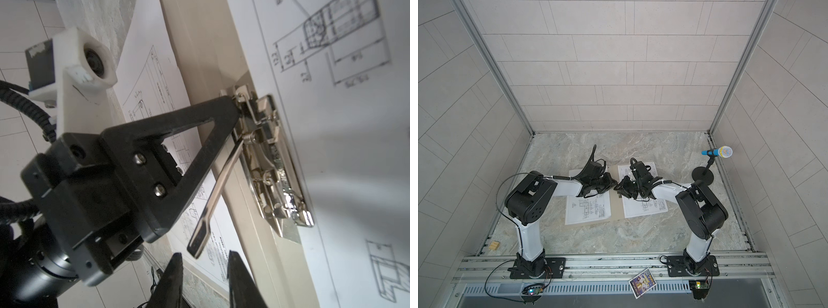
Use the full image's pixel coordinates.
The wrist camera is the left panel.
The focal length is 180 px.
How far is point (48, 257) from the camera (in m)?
0.121
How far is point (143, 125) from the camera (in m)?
0.111
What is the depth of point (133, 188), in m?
0.104
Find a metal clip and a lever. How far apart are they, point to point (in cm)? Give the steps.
Metal clip: at (271, 158), depth ≈ 11.2 cm
Lever: at (215, 192), depth ≈ 10.9 cm
Offset in the image plane ≈ 4.0 cm
Depth offset = 11.2 − 10.9 = 0.3 cm
Straight-line distance = √(offset in the image plane² + depth offset²) = √(4.0² + 0.3²) = 4.0 cm
